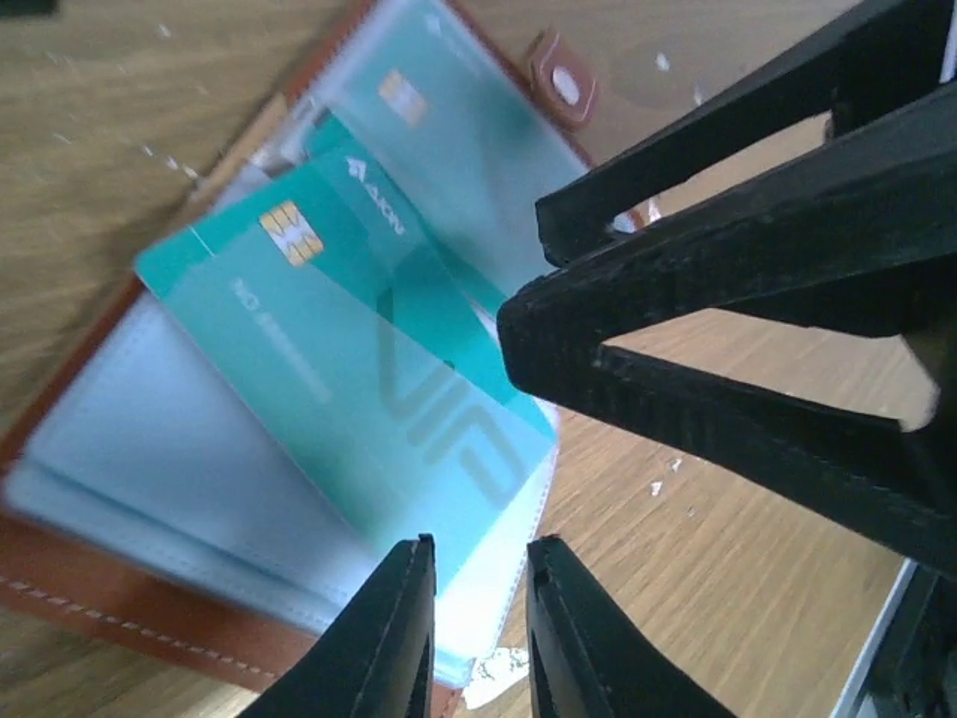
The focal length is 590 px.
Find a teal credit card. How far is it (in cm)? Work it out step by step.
Position in the image: (314, 290)
Edges: (243, 201), (501, 512)
Apparent span = √((501 − 243)² + (512 − 201)²) = 404 px
Real span ≈ 8.5 cm
Distance = focal length × real span ÷ apparent span = 590 × 8.5 ÷ 404 = 12.4 cm
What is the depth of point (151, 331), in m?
0.101
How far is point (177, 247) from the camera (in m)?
0.100
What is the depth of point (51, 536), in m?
0.094
